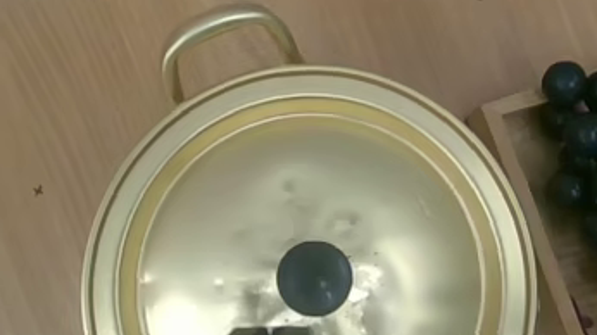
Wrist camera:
I need the width of the small black knob. Answer in mm.
Answer:
26mm
